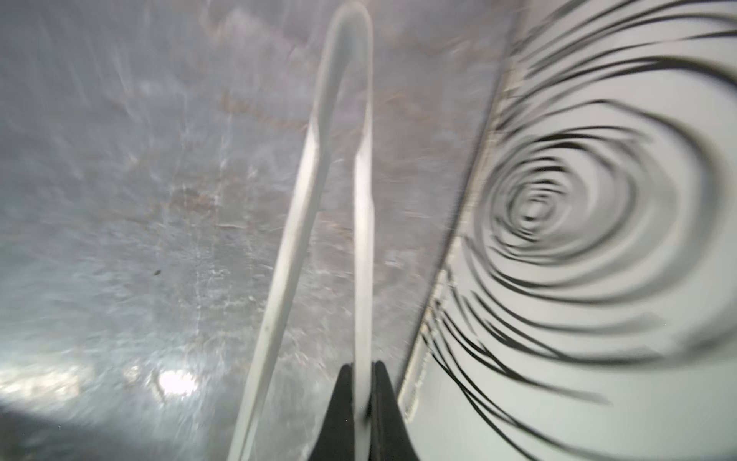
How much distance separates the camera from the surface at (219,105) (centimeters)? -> ~10.8 cm
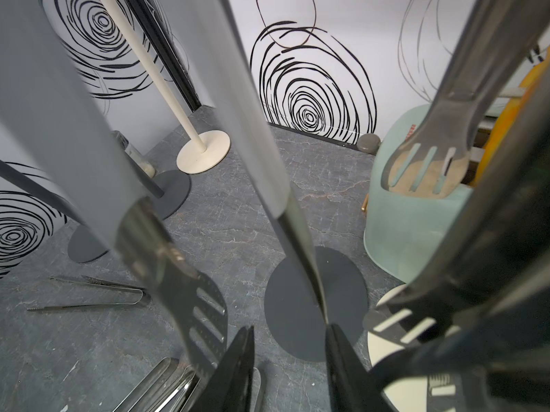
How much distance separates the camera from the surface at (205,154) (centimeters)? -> ~56.5 cm
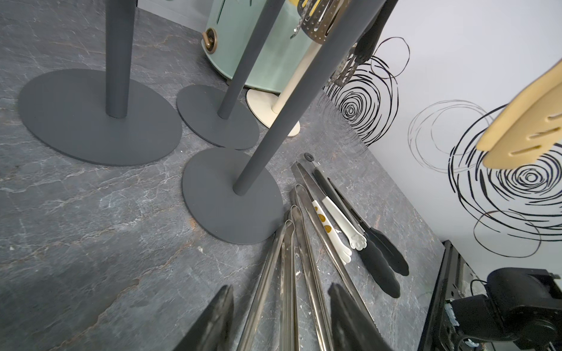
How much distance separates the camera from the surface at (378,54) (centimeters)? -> ~69.1 cm
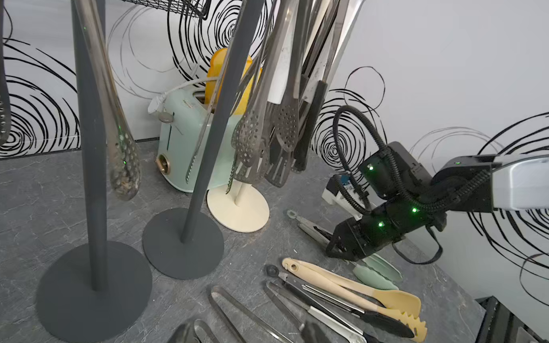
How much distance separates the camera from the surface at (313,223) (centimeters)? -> ~60.7 cm
